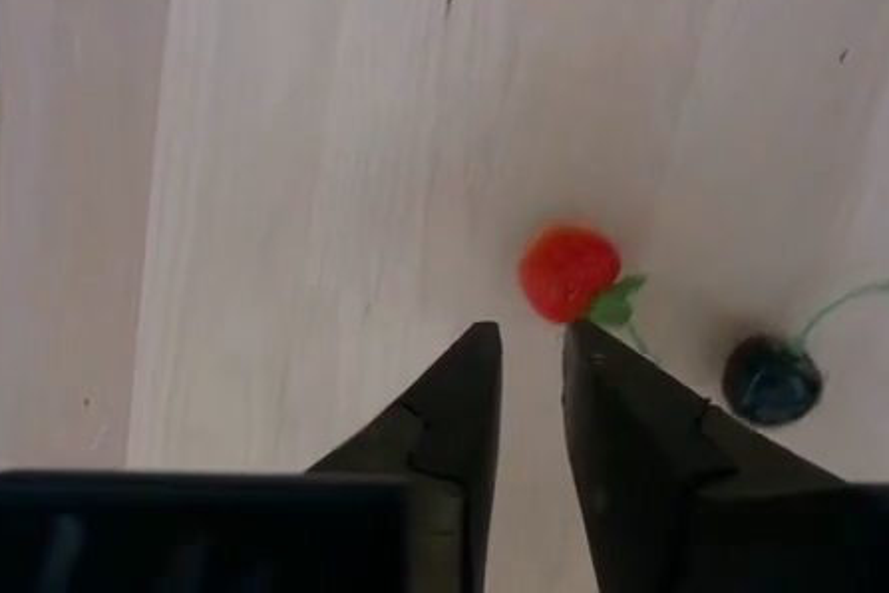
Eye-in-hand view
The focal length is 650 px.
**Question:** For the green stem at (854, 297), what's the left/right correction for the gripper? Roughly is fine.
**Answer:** right: 0.10 m

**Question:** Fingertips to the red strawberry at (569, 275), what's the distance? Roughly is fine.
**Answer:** 0.06 m

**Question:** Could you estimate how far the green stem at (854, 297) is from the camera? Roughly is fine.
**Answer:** 0.17 m

